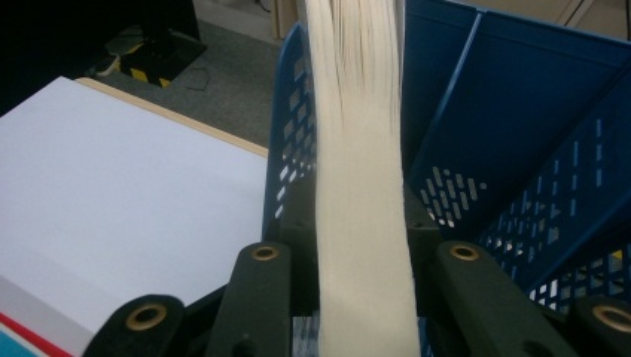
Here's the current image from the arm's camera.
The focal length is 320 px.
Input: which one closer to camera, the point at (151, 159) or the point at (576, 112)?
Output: The nearer one is the point at (576, 112).
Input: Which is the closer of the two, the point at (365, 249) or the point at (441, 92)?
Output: The point at (365, 249) is the nearer one.
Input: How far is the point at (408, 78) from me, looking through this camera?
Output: The depth is 22.7 cm.
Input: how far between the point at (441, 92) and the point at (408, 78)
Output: Best guess: 2.5 cm.
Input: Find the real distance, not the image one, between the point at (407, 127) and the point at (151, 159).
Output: About 36.0 cm.
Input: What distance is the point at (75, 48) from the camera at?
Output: It's roughly 130.2 cm from the lens.
